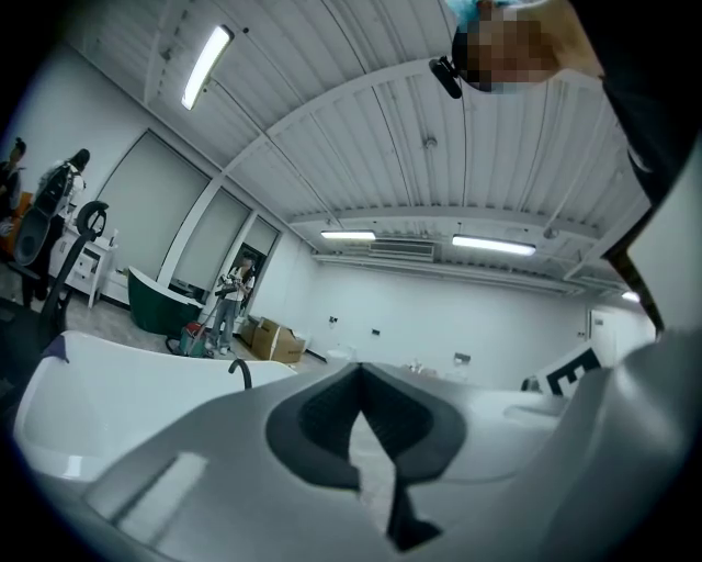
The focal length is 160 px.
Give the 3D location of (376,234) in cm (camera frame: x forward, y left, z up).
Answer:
(294.2, -43.1, 85.0)

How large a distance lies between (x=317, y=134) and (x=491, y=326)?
382.0 cm

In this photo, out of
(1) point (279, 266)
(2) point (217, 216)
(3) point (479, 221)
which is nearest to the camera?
(3) point (479, 221)

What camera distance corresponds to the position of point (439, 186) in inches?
65.33

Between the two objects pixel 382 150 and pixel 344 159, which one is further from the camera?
pixel 344 159

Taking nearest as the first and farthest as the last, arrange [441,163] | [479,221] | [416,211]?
[441,163], [479,221], [416,211]

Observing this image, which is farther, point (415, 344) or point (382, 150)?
point (415, 344)

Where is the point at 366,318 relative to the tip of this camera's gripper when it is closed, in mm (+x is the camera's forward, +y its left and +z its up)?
(3290, -279, -747)

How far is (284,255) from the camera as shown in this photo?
139.56 inches

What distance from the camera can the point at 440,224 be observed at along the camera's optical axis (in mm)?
2235

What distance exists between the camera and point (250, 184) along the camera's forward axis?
241.1 cm

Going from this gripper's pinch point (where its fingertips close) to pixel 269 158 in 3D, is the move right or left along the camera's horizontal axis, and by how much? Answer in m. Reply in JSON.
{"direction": "left", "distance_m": 1.189}

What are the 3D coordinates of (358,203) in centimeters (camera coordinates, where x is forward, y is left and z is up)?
(242.1, -7.6, 119.6)

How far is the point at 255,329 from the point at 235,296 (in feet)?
2.799

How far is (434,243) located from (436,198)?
1.003 m

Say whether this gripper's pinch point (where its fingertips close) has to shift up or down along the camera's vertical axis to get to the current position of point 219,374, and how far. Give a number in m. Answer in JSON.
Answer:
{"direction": "down", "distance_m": 0.529}

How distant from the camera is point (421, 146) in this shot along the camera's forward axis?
4.210ft

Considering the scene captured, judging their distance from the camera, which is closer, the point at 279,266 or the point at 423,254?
the point at 423,254

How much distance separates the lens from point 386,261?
3210mm

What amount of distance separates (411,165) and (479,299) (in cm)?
255.2

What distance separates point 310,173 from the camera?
80.83 inches

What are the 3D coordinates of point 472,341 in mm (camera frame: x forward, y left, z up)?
(2415, -2065, -1064)

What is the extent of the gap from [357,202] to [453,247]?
1820 mm

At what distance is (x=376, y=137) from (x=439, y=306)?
2824 millimetres

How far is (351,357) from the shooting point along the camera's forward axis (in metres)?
2.932

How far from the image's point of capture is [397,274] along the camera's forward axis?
11.375 feet

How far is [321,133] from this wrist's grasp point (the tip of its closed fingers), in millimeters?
2133
